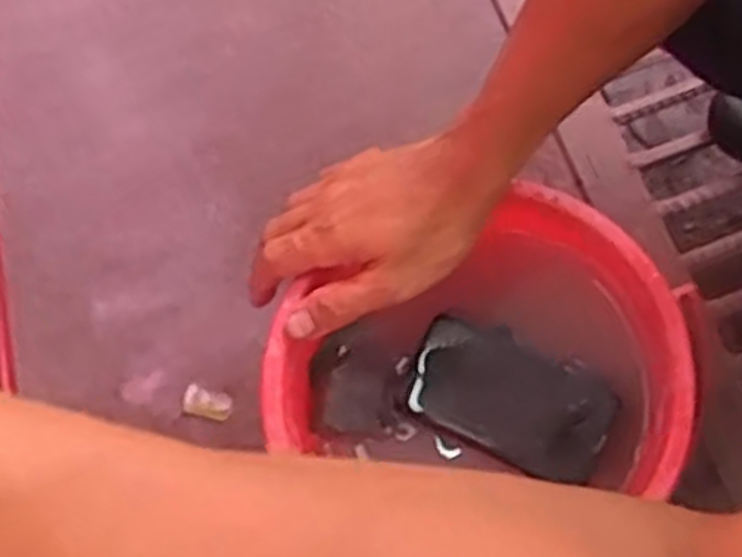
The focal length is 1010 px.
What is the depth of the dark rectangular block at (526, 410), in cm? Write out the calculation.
Opposite edges: (416, 352), (607, 444)
Physical size ~ 13.2 cm
Apparent size = sqrt((607 - 416)**2 + (444 - 352)**2) = 212 px
Depth = focal length * physical size / apparent size = 1010 * 13.2 / 212 = 62.9 cm
